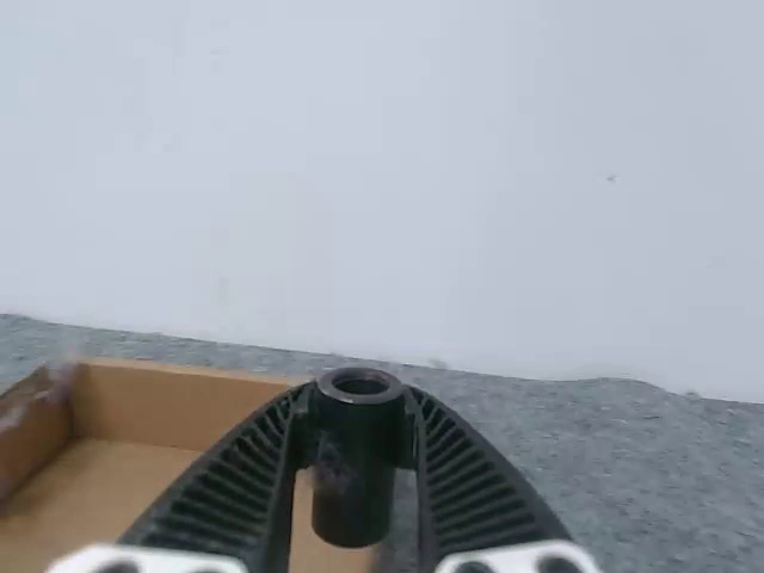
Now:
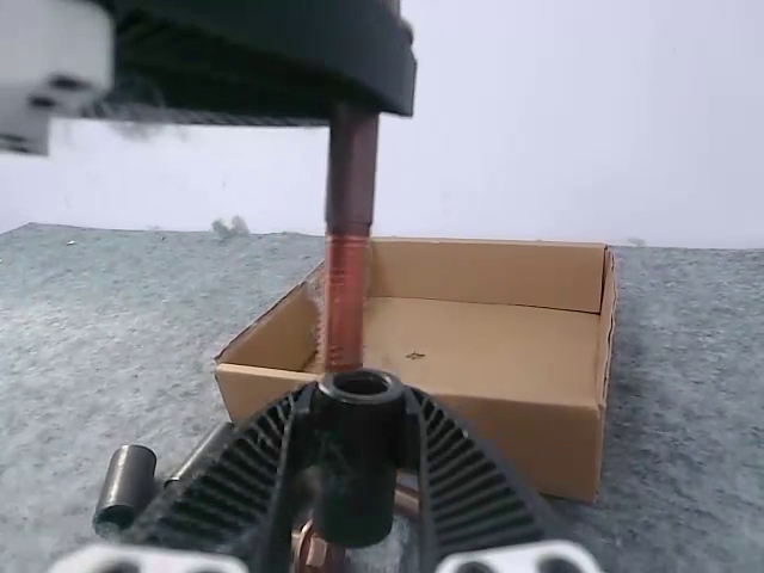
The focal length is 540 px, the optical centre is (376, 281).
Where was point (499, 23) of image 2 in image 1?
[296, 134]
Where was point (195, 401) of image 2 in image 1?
out of view
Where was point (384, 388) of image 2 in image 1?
on the gripper
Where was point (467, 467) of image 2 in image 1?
on the gripper
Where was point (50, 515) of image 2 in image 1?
out of view
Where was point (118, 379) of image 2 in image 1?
out of view
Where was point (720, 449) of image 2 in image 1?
out of view
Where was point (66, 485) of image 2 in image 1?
out of view
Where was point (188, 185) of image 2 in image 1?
out of view
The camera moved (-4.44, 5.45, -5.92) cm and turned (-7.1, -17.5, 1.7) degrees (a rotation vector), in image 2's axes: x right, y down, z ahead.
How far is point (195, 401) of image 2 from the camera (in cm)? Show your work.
Same point in image 1: out of view, so can't triangulate
Estimated depth: about 33.5 cm
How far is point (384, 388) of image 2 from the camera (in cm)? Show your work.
Same point in image 1: it moves with the camera, so can't triangulate
Estimated depth: about 12.6 cm
